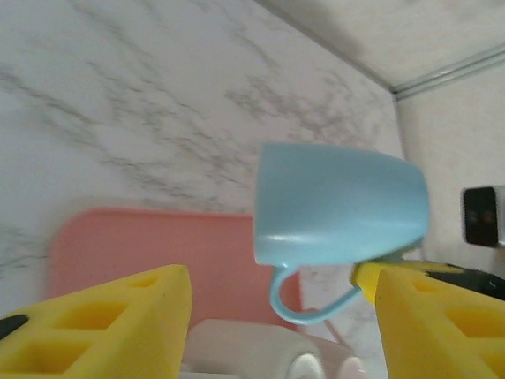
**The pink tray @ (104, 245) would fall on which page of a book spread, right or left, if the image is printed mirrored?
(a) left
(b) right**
(b)

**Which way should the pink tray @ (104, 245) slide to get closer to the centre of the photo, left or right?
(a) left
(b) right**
(b)

